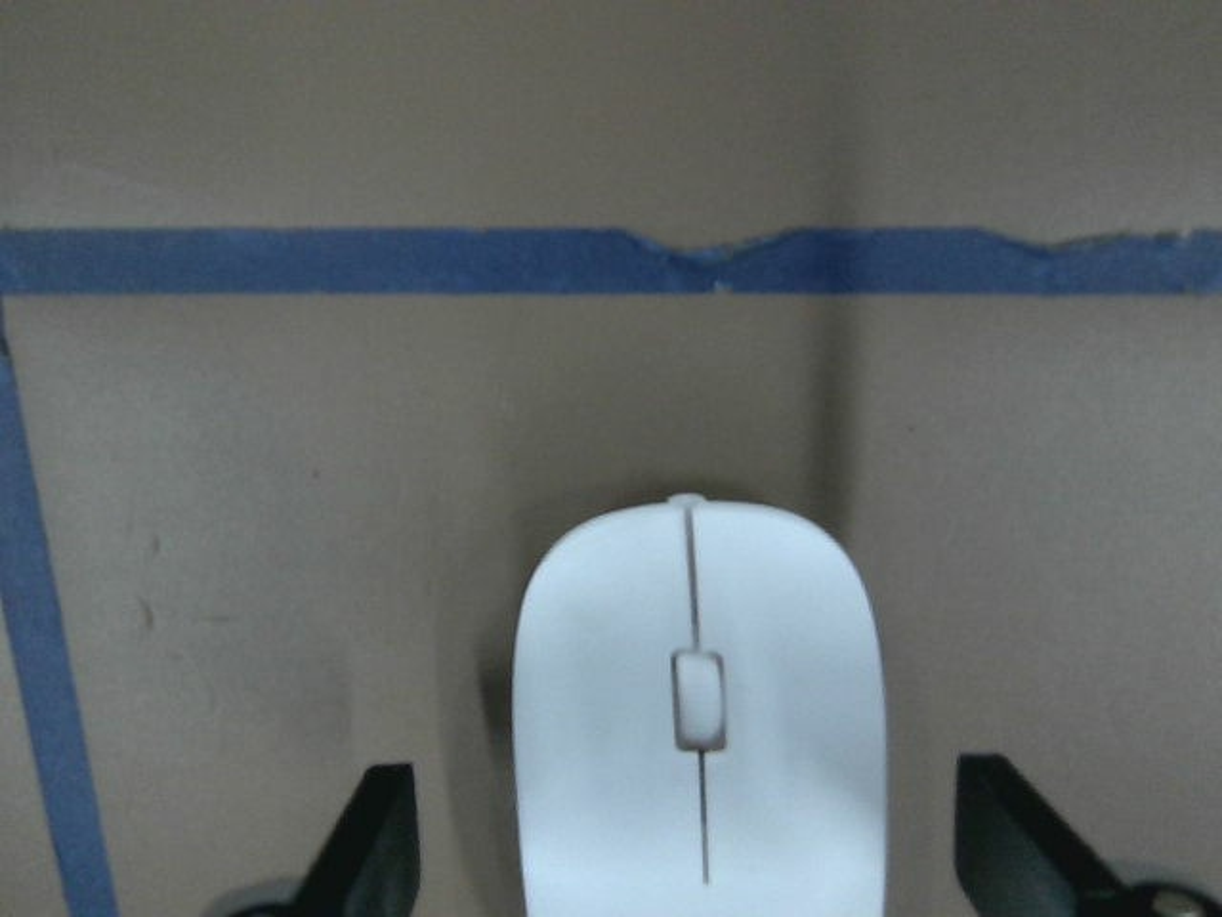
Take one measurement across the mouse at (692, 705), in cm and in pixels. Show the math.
Actual span ≈ 5.6 cm
Endpoints: (512, 705), (883, 705)
Apparent span = 883 - 512 = 371 px
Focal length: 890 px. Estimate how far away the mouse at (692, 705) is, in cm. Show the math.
Depth = focal length * actual span / apparent span = 890 * 5.6 / 371 = 13.4 cm
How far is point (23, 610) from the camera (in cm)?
15.3
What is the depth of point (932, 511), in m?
0.146
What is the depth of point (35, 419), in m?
0.144
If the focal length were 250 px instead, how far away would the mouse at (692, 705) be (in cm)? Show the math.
Depth = focal length * actual span / apparent span = 250 * 5.6 / 371 = 3.8 cm
